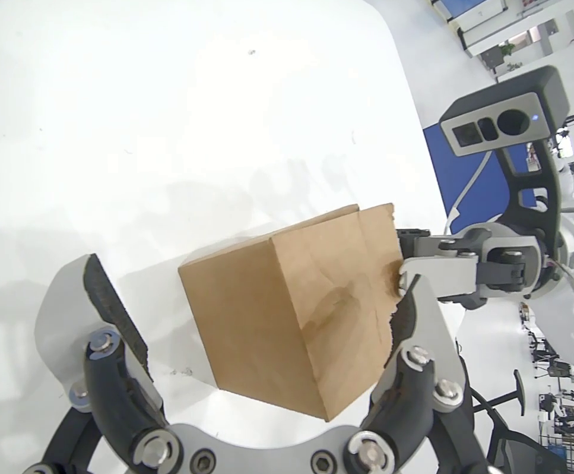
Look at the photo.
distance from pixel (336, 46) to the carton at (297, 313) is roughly 38.8 cm
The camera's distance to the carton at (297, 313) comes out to 11.3 cm.
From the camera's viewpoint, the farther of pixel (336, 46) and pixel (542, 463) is pixel (542, 463).
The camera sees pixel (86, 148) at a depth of 14.3 cm.
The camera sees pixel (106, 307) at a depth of 8.5 cm.
